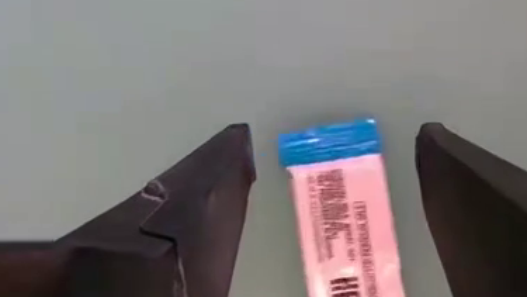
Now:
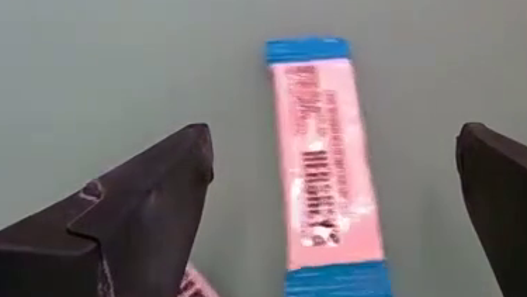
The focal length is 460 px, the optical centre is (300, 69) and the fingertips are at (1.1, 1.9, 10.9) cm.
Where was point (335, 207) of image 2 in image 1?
out of view
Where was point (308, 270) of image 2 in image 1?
out of view
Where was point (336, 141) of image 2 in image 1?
[368, 265]
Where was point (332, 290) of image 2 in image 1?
out of view
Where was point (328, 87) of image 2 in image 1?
[356, 198]
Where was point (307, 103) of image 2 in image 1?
[333, 219]
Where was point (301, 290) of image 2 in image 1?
out of view
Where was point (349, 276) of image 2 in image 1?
out of view
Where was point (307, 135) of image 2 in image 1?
[335, 260]
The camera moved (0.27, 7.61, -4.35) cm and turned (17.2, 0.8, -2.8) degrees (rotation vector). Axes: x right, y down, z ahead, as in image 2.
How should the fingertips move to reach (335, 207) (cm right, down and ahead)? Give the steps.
Match in image 1: out of view, so can't triangulate
Estimated depth ≈ 15.3 cm
Right of the camera = (x − centre x) × depth / focal length = (335 − 300) × 15.3 / 460 = 1.2 cm
Down from the camera = (y − centre y) × depth / focal length = (207 − 69) × 15.3 / 460 = 4.6 cm
From the fingertips = (right, down, depth) − fingertips = (1.2, 4.6, 15.3) − (1.1, 1.9, 10.9) = (0.1, 2.7, 4.4) cm
Is that point where the fingertips would close? no
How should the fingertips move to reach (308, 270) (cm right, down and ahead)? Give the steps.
Match in image 1: out of view, so can't triangulate
Estimated depth ≈ 14.5 cm
Right of the camera = (x − centre x) × depth / focal length = (308 − 300) × 14.5 / 460 = 0.3 cm
Down from the camera = (y − centre y) × depth / focal length = (270 − 69) × 14.5 / 460 = 6.3 cm
From the fingertips = (right, down, depth) − fingertips = (0.3, 6.3, 14.5) − (1.1, 1.9, 10.9) = (-0.8, 4.4, 3.6) cm
Is that point where the fingertips would close? no
